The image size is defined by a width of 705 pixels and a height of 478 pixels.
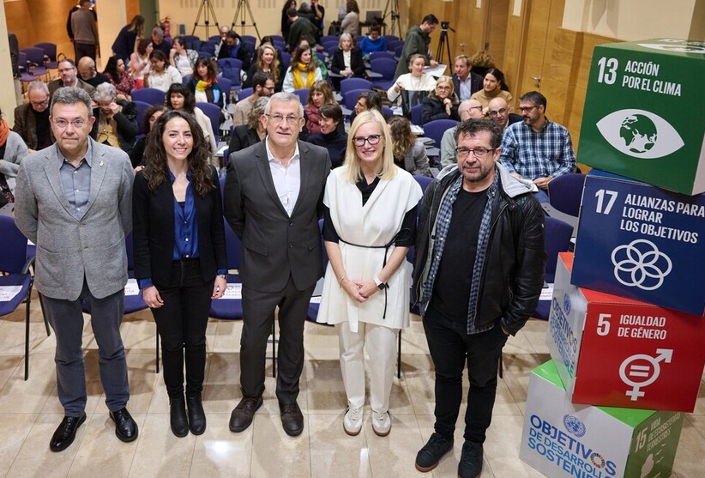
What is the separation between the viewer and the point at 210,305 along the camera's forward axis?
3.70m

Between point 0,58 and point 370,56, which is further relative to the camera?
point 370,56

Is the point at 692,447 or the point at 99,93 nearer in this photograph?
the point at 692,447

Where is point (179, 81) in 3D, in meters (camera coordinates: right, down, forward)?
(-2.28, -2.07, 8.62)

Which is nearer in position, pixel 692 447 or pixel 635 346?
pixel 635 346

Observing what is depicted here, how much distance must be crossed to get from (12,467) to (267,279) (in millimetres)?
1652

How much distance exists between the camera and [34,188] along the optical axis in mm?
3143

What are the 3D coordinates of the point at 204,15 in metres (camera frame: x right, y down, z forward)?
(-3.95, -5.95, 17.41)

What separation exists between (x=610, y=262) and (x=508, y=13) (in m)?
9.40

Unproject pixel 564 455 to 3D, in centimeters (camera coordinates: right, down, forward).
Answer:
(108, 110, 340)

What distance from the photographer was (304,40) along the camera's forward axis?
28.2 feet

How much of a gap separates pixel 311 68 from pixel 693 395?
5.89 m

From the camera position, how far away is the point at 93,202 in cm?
317

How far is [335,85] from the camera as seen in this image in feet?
33.3

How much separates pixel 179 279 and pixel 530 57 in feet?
23.6

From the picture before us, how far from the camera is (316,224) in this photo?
3.42 meters

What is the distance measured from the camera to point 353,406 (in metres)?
3.73

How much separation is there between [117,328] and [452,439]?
191 cm

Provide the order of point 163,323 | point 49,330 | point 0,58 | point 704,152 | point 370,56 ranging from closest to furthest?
point 704,152 → point 163,323 → point 49,330 → point 0,58 → point 370,56

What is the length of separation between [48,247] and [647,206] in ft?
9.21

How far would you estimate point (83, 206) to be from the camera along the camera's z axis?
126 inches

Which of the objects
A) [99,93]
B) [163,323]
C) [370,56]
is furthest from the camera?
[370,56]

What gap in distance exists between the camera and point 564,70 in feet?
25.4
